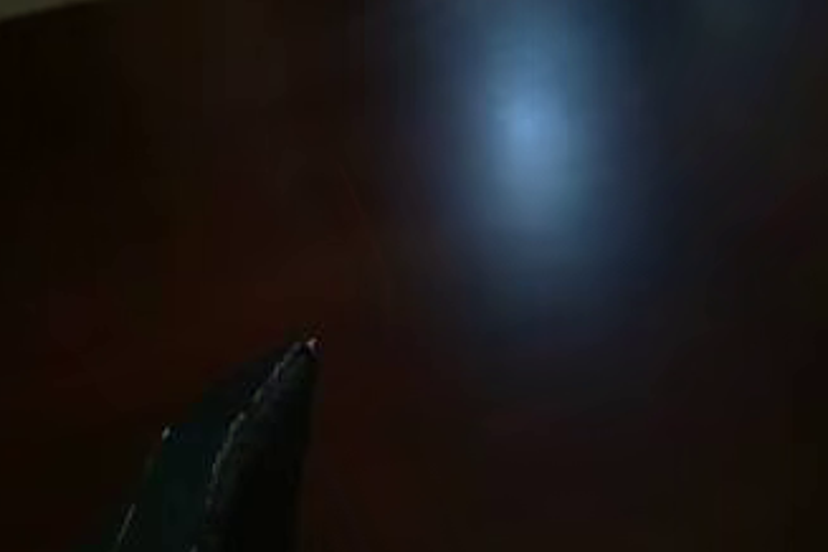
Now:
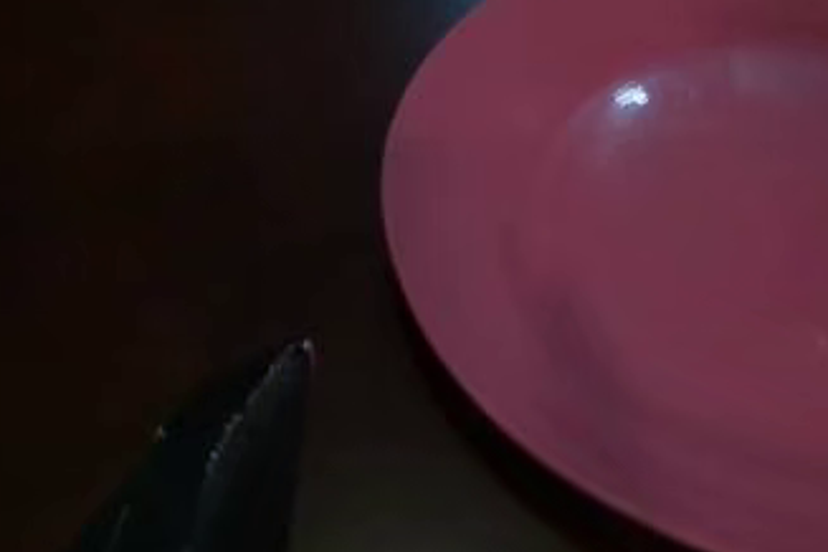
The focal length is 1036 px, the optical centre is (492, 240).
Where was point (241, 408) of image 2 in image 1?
on the gripper
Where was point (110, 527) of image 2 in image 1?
on the gripper
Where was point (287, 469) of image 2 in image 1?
on the gripper
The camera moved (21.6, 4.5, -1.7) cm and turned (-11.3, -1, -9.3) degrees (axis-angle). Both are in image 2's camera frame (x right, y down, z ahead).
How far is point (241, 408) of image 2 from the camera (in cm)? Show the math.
Match in image 1: it moves with the camera, so can't triangulate
Estimated depth ≈ 8.8 cm
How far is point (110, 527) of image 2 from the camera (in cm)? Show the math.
Match in image 1: it moves with the camera, so can't triangulate
Estimated depth ≈ 7.5 cm
